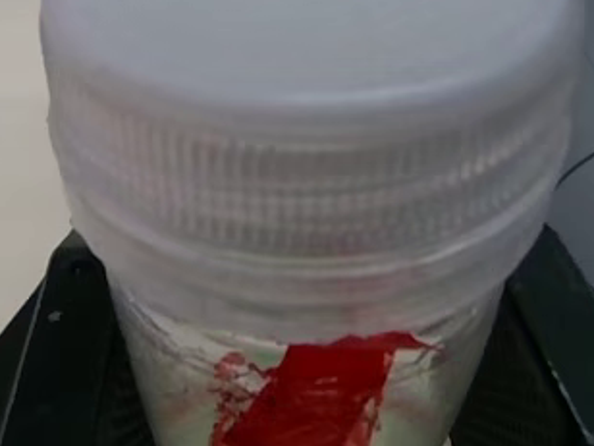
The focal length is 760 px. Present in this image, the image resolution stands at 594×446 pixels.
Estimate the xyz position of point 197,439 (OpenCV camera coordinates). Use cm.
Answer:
(-0.9, 1.9, 6.8)

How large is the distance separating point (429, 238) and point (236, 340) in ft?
0.05

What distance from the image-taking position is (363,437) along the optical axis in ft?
0.21

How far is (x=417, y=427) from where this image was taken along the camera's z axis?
6.8 cm

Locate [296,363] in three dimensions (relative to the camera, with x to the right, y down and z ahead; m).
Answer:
(0.000, 0.010, 0.059)

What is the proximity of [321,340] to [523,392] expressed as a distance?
0.02 meters

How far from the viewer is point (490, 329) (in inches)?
2.72

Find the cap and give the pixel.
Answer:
(311, 10)

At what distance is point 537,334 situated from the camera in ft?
0.22

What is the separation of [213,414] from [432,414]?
1.9 centimetres

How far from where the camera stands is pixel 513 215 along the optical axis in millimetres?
58

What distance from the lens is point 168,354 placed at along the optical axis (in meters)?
0.06

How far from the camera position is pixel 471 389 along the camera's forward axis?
0.07 m

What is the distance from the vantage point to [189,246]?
0.176ft
